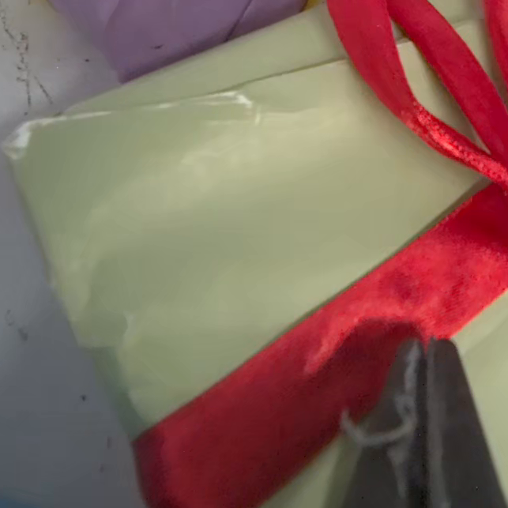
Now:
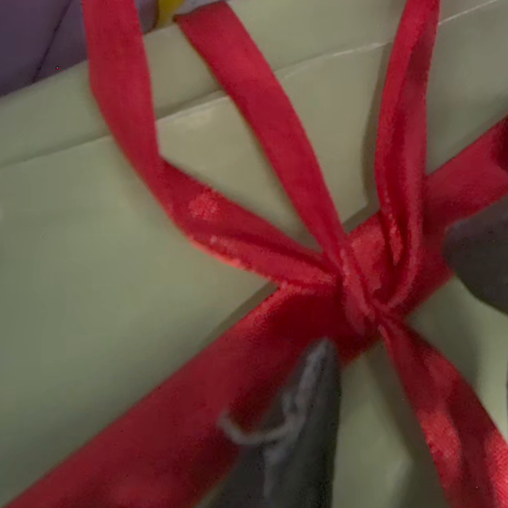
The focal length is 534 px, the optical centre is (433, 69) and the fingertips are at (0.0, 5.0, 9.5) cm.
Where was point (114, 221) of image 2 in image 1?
[344, 127]
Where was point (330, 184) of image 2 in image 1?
[507, 111]
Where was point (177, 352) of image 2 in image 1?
[397, 238]
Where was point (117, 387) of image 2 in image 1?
[359, 253]
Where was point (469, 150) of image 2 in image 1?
out of view
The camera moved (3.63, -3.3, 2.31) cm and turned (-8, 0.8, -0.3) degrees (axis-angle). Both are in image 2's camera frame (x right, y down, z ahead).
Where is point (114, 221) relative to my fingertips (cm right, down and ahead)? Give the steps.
Same point in image 1: (344, 127)
Lens distortion: small
Corrected for the turn = (344, 127) rotated by (8, -0.8, 0.3) degrees = (337, 52)
Disparity in x = 337 - 114 = 223 px
Pixels from centre = 337 - 433 = -96 px
Depth = (focal length * move right - pixels from centre * move ahead) / disparity = (534 * 3.63 - (-96) * 2.31) / 223 = (1938.42 - (-221.76)) / 223 = 2160.18 / 223 = 9.7 cm
Right of the camera ≈ -5.8 cm
Down from the camera ≈ 2.6 cm
From the fingertips = (right, down, depth) - fingertips = (-5.8, 2.6, 9.7) - (0.0, 5.0, 9.5) = (-5.8, -2.4, 0.2) cm
If I closed now, would that point be between the fingertips? no
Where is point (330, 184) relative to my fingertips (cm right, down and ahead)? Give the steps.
Same point in image 1: (507, 111)
Lens distortion: small
Corrected for the turn = (507, 111) rotated by (8, -0.8, 0.3) degrees = (499, 37)
Disparity in x = 499 - 330 = 169 px
Pixels from centre = 499 - 433 = 66 px
Depth = (focal length * move right - pixels from centre * move ahead) / disparity = (534 * 3.63 - 66 * 2.31) / 169 = (1938.42 - 152.46) / 169 = 1785.96 / 169 = 10.6 cm
Right of the camera ≈ -2.0 cm
Down from the camera ≈ 2.1 cm
From the fingertips = (right, down, depth) - fingertips = (-2.0, 2.1, 10.6) - (0.0, 5.0, 9.5) = (-2.0, -2.9, 1.1) cm
If I closed now, would that point be between the fingertips? no
